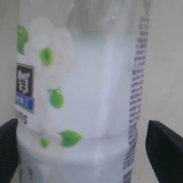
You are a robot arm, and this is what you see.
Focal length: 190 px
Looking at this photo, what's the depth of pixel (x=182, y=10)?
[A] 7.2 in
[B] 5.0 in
B
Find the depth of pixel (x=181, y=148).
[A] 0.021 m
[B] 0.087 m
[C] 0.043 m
B
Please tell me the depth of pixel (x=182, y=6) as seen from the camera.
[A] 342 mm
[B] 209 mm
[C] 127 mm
C
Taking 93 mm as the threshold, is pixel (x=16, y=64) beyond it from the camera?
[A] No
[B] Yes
B
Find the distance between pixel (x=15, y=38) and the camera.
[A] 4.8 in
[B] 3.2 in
A
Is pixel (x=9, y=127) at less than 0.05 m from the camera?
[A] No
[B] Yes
A
